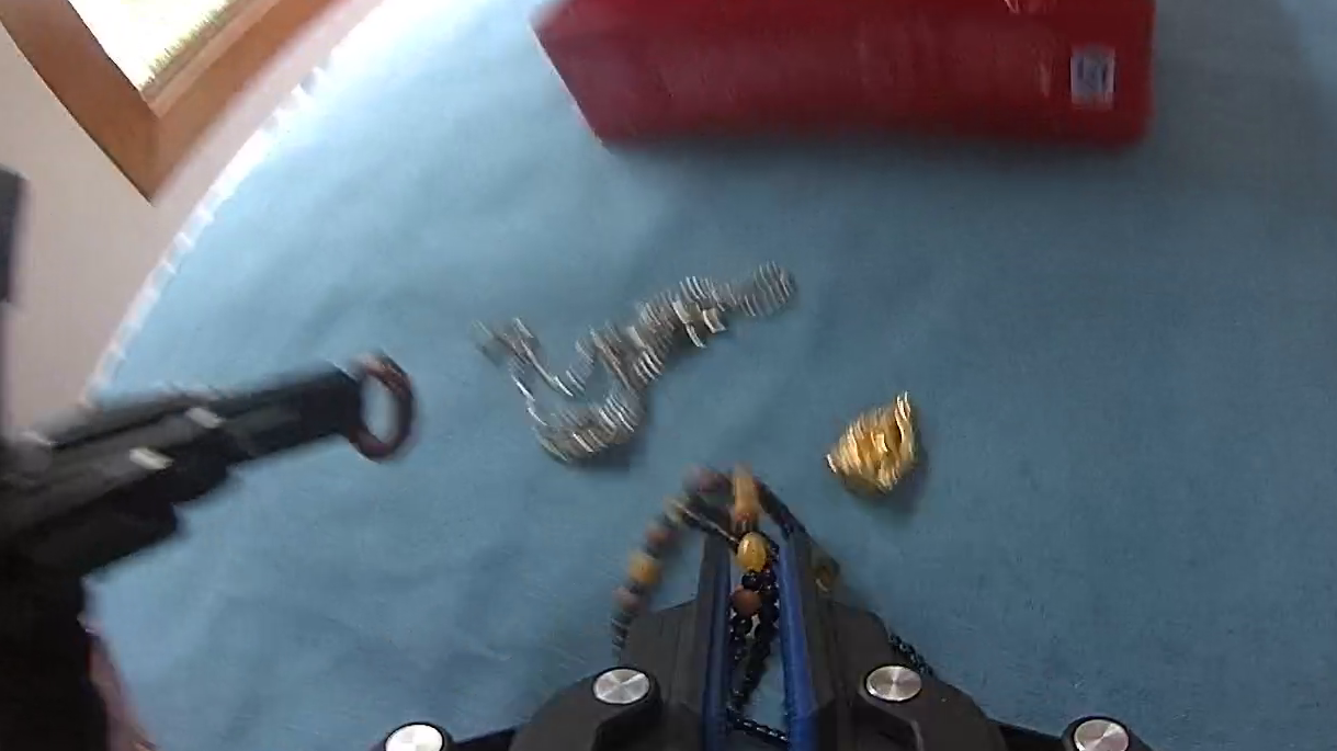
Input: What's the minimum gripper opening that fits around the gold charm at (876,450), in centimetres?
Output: approximately 2.6 centimetres
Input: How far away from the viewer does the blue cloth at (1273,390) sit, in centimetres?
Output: approximately 14.2 centimetres
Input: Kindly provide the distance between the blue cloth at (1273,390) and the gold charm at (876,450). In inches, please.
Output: approximately 4.5 inches
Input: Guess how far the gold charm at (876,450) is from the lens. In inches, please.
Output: approximately 6.7 inches
